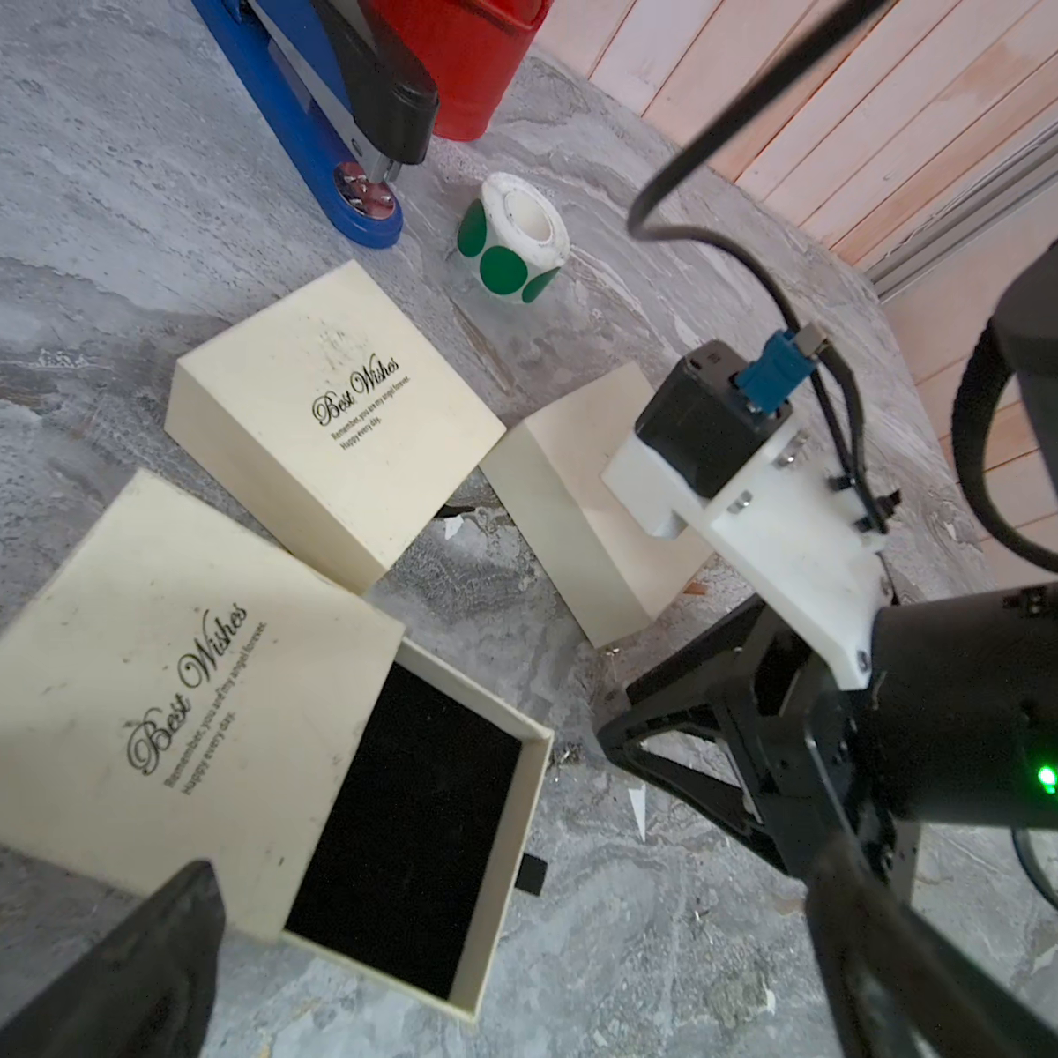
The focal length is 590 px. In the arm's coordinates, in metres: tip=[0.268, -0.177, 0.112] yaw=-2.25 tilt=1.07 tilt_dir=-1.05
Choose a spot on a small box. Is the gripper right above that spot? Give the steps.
Small box: at (197, 707)
Where the gripper would land: (348, 879)
Offset right in the picture ~ -0.045 m
Offset up in the picture ~ 0.032 m
Picture right, in the arm's axes = (cos(yaw), sin(yaw)) = (cos(-2.25), sin(-2.25)) = (-0.628, -0.778)
Picture up, in the arm's axes = (-sin(yaw), cos(yaw)) = (0.778, -0.628)
Move = offset right * picture right + offset up * picture up = -0.045 * (-0.628, -0.778) + 0.032 * (0.778, -0.628) = (0.053, 0.015) m
Target = tip + move = (0.268, -0.177) + (0.053, 0.015) = (0.321, -0.162) m
Distance to move = sqrt(0.053**2 + 0.015**2) = 0.055 m
Lined up (within 0.02 m)? 0.055 >= 0.02, so no
